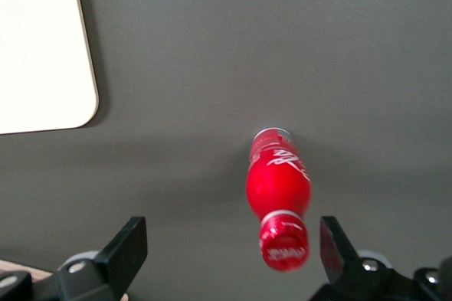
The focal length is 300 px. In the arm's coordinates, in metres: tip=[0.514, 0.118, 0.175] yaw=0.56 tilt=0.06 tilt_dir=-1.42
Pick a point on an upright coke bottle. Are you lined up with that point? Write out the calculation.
Upright coke bottle: at (278, 195)
Where the gripper would land: (244, 139)
Error right in the picture ≈ 0.027 m
Error up in the picture ≈ 0.000 m
Picture right, in the arm's axes = (cos(yaw), sin(yaw)) = (cos(0.56), sin(0.56)) = (0.847, 0.531)
Picture up, in the arm's axes = (-sin(yaw), cos(yaw)) = (-0.531, 0.847)
Move = error right × picture right + error up × picture up = 0.027 × (0.847, 0.531) + 0.000 × (-0.531, 0.847) = (0.023, 0.014) m
Goal = tip + move = (0.514, 0.118) + (0.023, 0.014) = (0.537, 0.132) m
Length of the move = √(0.023² + 0.014²) = 0.027 m
Lined up (within 0.02 m)? 0.027 ≥ 0.02, so no
